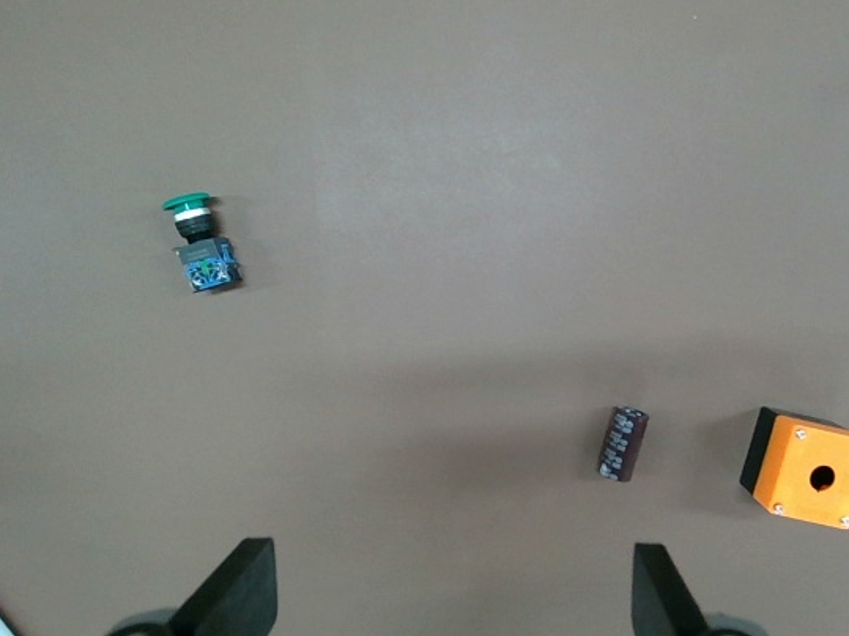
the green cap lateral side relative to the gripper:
left
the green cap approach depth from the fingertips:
0.35 m
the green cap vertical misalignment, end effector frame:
0.13 m up
